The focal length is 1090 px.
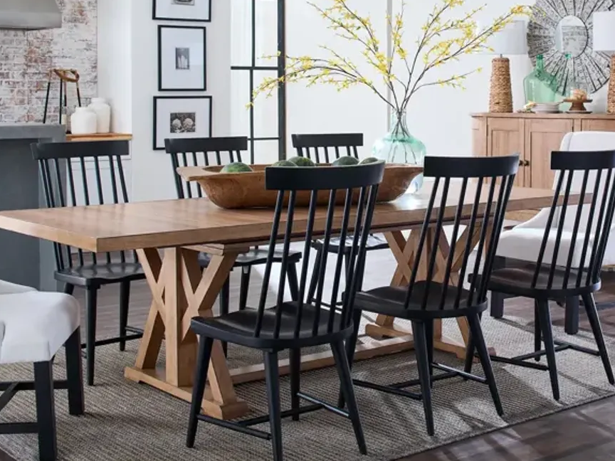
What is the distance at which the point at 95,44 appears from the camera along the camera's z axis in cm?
835

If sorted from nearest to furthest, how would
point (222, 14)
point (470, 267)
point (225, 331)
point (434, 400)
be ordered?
point (225, 331) < point (434, 400) < point (470, 267) < point (222, 14)

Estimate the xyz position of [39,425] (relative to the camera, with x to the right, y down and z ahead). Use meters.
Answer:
(-0.81, 0.59, 3.26)

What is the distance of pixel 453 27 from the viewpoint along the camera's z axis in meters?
5.32

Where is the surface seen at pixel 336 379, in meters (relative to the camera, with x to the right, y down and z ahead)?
(0.11, 0.59, 4.31)

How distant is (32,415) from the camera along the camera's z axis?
3.77 m

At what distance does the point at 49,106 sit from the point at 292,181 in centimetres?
549

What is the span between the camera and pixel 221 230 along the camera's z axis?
137 inches

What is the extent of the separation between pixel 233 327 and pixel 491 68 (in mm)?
4647

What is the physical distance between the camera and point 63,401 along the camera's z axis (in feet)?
13.0

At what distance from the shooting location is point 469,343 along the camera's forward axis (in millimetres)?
4226

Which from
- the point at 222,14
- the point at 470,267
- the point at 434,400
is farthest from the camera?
the point at 222,14

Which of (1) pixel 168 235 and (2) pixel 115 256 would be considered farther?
(2) pixel 115 256

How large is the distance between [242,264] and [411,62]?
4319 mm

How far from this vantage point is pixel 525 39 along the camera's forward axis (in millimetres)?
7300

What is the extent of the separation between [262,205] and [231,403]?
0.74 meters

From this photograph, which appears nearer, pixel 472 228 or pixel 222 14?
pixel 472 228

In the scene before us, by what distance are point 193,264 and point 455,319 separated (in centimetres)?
192

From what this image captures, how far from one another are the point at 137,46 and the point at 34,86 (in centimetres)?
83

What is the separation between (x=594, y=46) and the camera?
21.6ft

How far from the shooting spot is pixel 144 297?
6.12 metres

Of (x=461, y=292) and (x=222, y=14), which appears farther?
(x=222, y=14)

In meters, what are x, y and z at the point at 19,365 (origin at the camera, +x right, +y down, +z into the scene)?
(-1.20, 0.56, 4.51)
